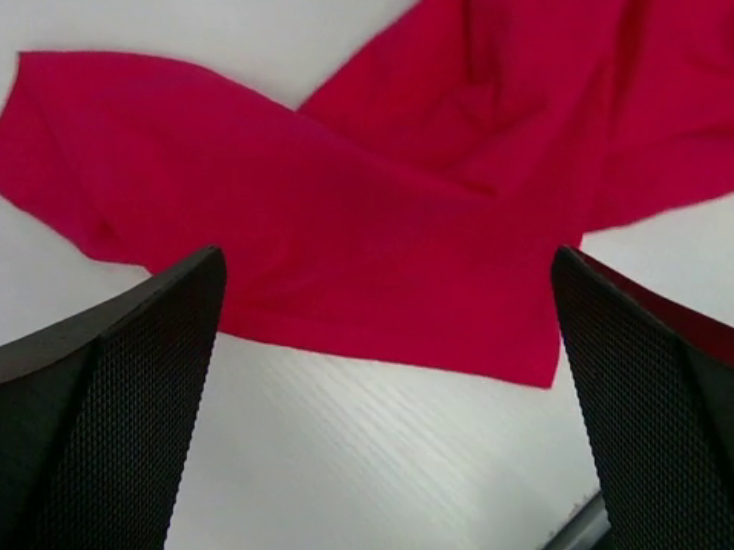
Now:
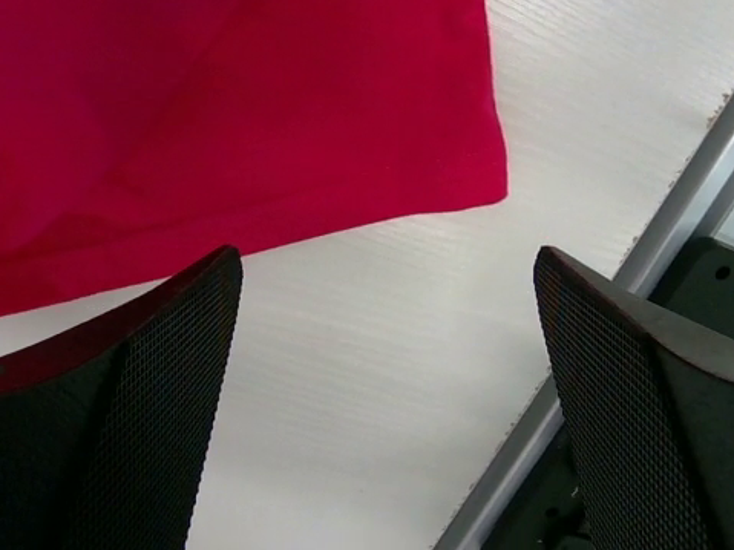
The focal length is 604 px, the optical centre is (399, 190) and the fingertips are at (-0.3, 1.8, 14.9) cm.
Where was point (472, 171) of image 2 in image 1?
[530, 361]
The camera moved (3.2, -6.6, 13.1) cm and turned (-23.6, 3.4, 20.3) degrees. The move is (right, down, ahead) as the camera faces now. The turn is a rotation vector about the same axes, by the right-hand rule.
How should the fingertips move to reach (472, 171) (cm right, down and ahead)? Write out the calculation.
Same point in image 1: (530, 361)
Lens distortion: small
Without the rotation = (530, 361) rotated by (23.6, -3.4, -20.3) degrees = (498, 64)
Shift in y = 64 - 171 = -107 px
Pixels from centre = 64 - 190 = -126 px
Depth = (focal length * move down - pixels from centre * move ahead) / shift = (604 * (-6.6) - (-126) * 13.1) / (-107) = (-3986.4 - (-1650.6)) / (-107) = -2335.8 / (-107) = 21.8 cm
Right of the camera = (x - centre x) * depth / focal length = (472 - 399) * 21.8 / 604 = 2.6 cm
Down from the camera = (y - centre y) * depth / focal length = (171 - 190) * 21.8 / 604 = -0.7 cm
From the fingertips = (right, down, depth) - fingertips = (2.6, -0.7, 21.8) - (-0.3, 1.8, 14.9) = (2.9, -2.5, 6.9) cm
Between the fingers? no
